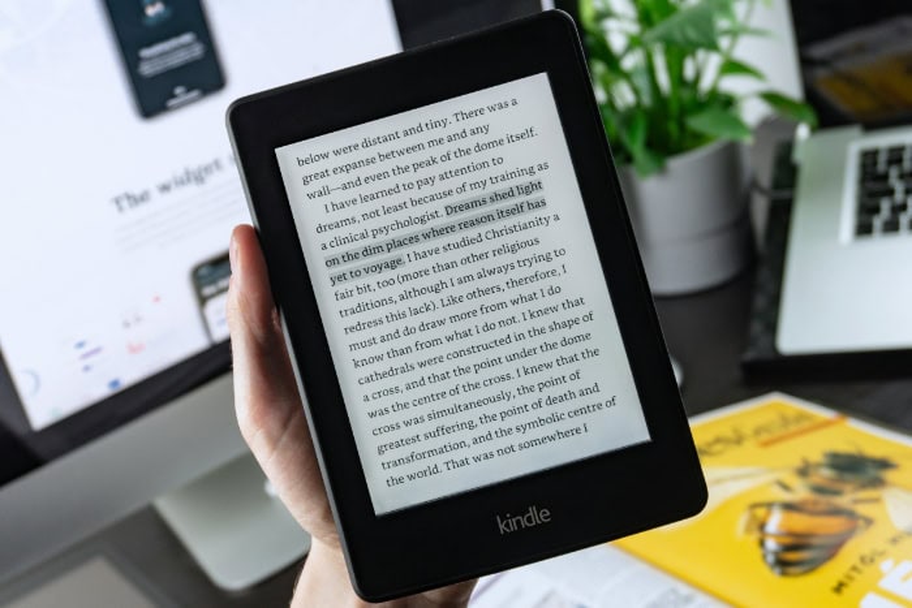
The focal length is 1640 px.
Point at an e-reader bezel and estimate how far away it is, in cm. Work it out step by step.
Position in the image: (473, 512)
Opposite edges: (395, 59), (536, 559)
Size in the image = √((536 − 395)² + (559 − 59)²) = 520 px
Actual size ≈ 16.7 cm
Depth = focal length × actual size ÷ size in the image = 1640 × 16.7 ÷ 520 = 52.7 cm
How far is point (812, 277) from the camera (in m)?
0.77
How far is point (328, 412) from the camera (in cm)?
52.9
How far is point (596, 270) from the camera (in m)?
0.52
